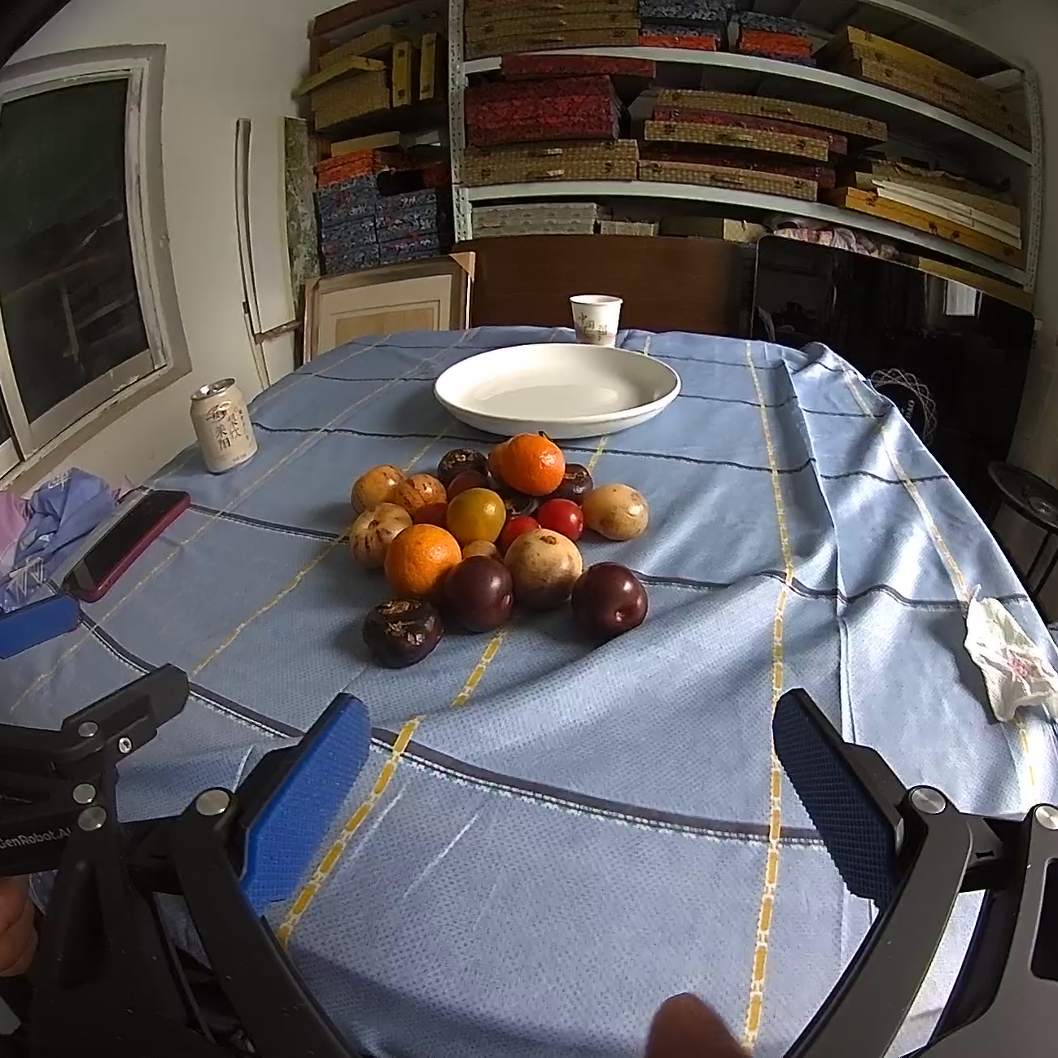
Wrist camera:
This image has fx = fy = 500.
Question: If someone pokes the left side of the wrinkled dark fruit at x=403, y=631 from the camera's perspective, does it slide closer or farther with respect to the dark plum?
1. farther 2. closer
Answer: 2

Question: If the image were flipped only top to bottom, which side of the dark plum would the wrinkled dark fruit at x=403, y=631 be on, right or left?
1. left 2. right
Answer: 1

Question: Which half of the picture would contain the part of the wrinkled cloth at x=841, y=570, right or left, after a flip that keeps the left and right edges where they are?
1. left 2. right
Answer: 2

